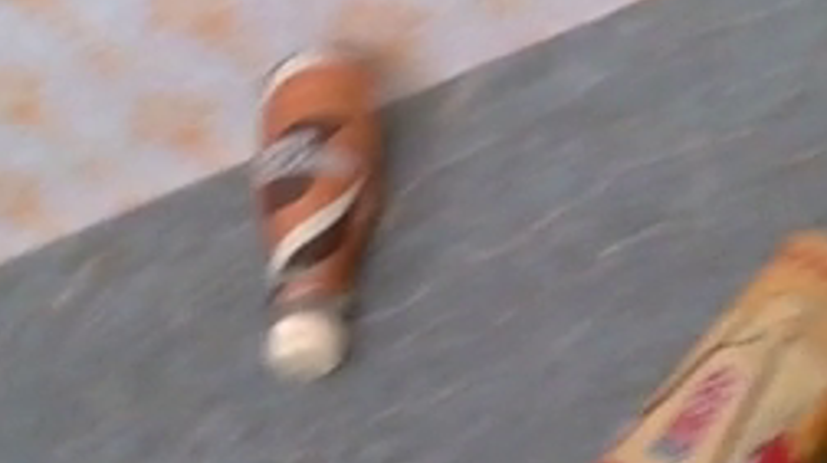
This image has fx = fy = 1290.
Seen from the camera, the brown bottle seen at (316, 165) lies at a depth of 61.6 cm.
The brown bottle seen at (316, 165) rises 6.1 cm from the table.
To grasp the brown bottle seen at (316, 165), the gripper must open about 5.4 cm.
